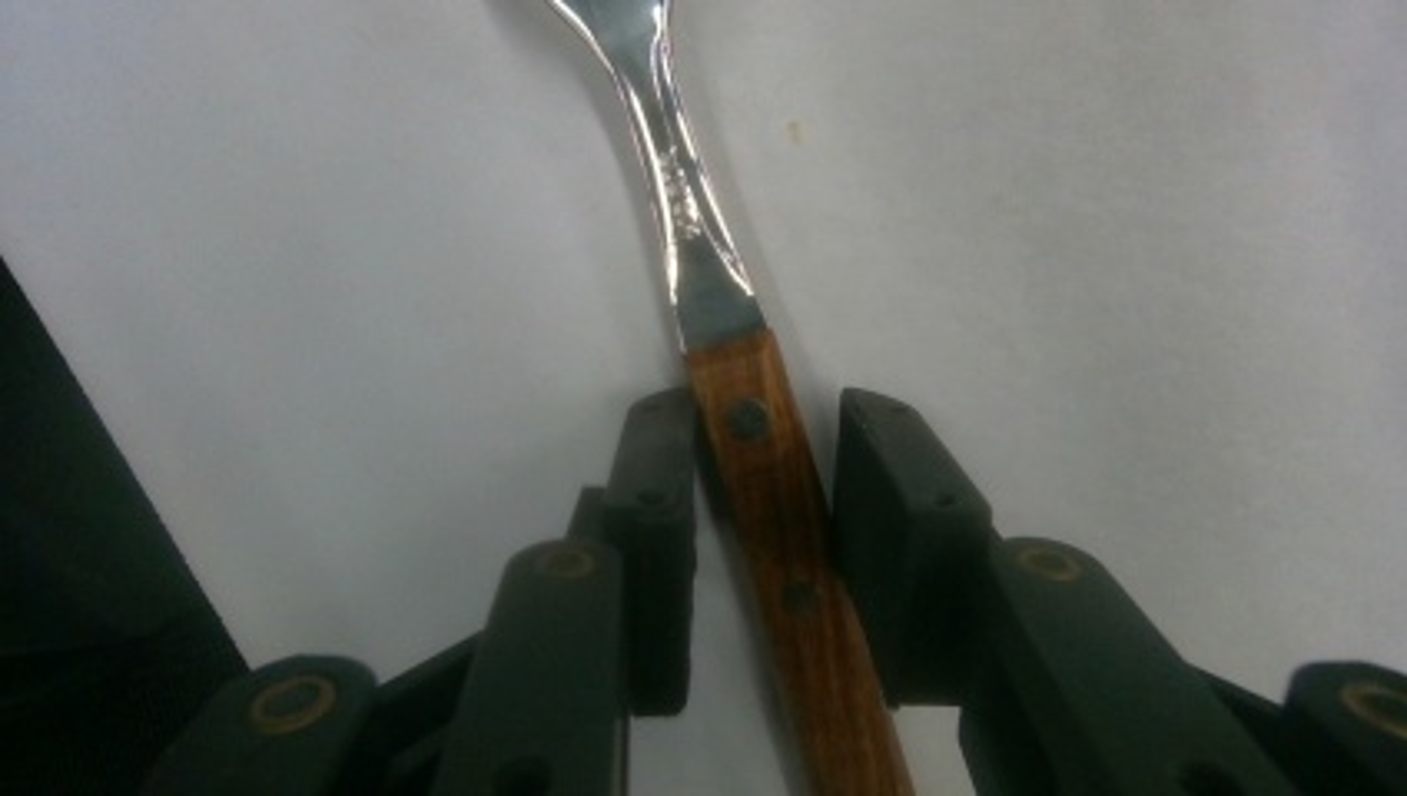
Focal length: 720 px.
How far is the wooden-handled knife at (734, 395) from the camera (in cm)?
9.2
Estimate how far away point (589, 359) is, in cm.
10.7
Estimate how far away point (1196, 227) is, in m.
0.113
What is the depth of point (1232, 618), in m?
0.123
